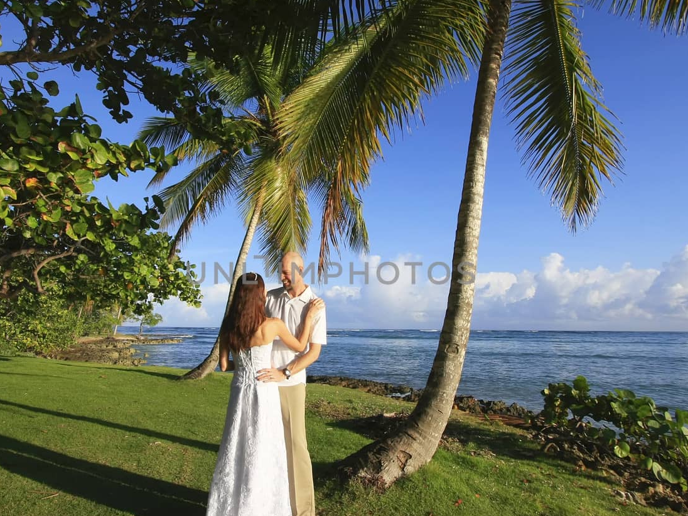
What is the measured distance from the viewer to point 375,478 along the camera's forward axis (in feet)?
15.7

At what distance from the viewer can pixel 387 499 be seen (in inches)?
180

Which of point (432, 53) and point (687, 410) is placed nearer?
point (432, 53)

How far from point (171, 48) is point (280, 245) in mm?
7342

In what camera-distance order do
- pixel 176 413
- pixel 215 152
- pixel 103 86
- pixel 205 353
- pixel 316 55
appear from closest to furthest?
pixel 103 86, pixel 316 55, pixel 176 413, pixel 215 152, pixel 205 353

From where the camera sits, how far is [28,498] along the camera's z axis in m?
4.35

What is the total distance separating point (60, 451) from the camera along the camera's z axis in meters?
5.82

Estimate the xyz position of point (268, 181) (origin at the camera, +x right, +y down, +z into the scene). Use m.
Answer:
(-1.42, -1.43, 9.72)

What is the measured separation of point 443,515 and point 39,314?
13545mm

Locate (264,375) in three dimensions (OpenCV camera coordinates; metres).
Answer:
(-0.57, 0.84, 3.66)

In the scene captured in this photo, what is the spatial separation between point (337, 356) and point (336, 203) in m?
32.9

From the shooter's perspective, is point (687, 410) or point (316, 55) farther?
point (687, 410)

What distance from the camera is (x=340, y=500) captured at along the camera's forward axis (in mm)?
4540

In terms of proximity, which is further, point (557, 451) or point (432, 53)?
point (557, 451)

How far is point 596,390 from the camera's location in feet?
63.6

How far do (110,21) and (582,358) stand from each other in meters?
37.3

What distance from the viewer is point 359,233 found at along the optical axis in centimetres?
1647

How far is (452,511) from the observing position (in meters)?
4.49

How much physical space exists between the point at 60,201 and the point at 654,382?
2364 cm

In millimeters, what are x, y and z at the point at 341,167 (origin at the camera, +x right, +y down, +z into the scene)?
(-37, -978, 5605)

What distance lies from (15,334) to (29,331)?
369mm

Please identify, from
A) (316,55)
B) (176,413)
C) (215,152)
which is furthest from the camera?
(215,152)

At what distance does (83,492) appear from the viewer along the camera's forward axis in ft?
15.0
